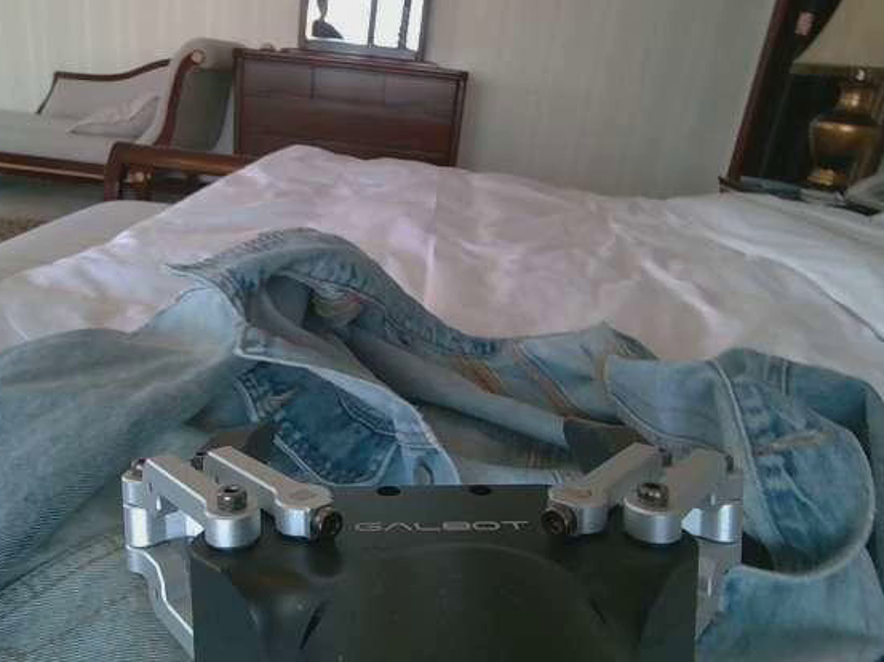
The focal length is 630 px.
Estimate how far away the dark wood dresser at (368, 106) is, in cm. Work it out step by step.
Physical size ≈ 113.0 cm
Endpoints: (235, 101), (460, 111)
Size in pixels = √((460 - 235)² + (111 - 101)²) = 225 px
Depth = focal length × physical size / size in pixels = 630 × 113.0 / 225 = 316.4 cm
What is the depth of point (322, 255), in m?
0.43
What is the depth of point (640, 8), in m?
3.35
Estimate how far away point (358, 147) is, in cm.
319.6
